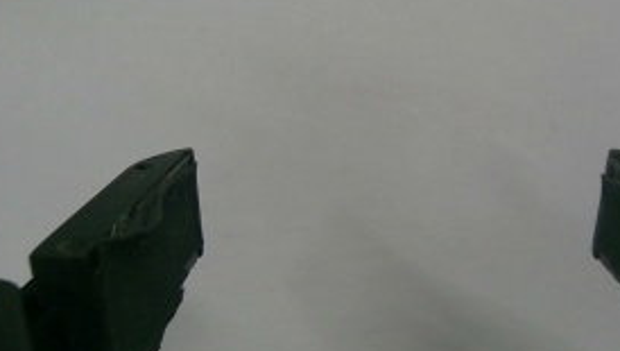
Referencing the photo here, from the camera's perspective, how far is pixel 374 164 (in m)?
0.152

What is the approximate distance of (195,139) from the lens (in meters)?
0.156

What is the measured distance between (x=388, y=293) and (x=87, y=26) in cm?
13.8

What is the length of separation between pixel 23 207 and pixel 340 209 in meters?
0.088

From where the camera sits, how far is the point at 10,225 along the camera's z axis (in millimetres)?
141

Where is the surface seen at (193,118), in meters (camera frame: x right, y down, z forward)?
(-0.037, -0.018, 0.159)

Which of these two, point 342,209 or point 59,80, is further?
point 59,80

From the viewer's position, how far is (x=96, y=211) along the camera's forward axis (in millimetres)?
77

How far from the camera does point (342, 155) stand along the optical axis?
15.4 centimetres

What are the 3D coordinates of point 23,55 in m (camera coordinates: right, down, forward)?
(-0.095, -0.040, 0.171)

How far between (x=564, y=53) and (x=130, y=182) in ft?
0.538

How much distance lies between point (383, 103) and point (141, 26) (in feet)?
0.299

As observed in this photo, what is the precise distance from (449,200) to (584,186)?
45 mm

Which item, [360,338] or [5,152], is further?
[5,152]

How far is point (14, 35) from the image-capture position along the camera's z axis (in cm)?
17.5

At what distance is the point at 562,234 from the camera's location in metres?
0.141

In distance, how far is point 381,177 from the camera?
14.9 cm

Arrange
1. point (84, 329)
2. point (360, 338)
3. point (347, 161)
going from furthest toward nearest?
1. point (347, 161)
2. point (360, 338)
3. point (84, 329)

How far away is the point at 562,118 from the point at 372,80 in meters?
0.067

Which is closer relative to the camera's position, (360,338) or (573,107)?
(360,338)

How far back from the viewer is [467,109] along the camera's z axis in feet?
0.535

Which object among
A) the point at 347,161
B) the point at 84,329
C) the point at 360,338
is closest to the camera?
the point at 84,329

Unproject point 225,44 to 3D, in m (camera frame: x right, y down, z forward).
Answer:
(-0.030, -0.047, 0.175)
